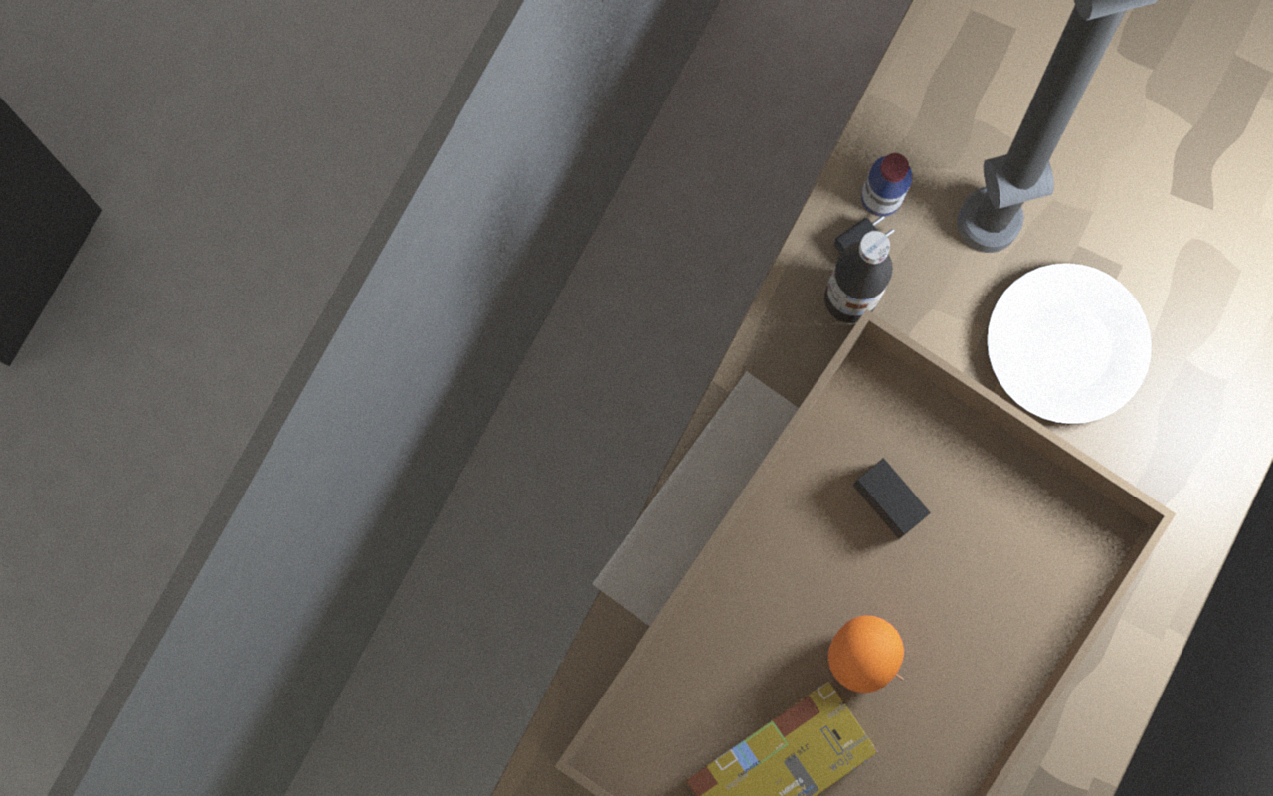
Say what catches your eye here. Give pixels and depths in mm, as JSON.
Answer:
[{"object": "box", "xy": [891, 498], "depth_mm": 2219}]

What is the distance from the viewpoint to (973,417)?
7.487 feet

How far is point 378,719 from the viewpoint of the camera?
2918 millimetres

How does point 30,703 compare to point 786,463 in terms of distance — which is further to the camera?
point 30,703

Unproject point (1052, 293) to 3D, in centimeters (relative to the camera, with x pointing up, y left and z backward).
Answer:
(11.9, -47.3, -230.3)

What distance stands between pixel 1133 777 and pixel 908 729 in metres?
0.64

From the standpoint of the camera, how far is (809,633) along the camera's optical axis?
7.335ft

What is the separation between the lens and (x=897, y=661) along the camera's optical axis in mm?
2164

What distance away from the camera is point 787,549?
2253 millimetres

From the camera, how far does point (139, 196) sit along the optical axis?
3059 mm

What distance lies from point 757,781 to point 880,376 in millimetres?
474

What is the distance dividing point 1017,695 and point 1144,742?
2.005 ft

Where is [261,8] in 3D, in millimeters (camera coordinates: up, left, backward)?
(598, 577, -3116)

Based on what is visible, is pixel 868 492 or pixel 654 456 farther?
pixel 654 456

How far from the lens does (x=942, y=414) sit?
2282 mm

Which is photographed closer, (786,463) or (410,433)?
(786,463)

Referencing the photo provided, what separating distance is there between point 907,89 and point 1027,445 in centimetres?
43.7

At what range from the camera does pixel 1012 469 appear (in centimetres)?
227.1
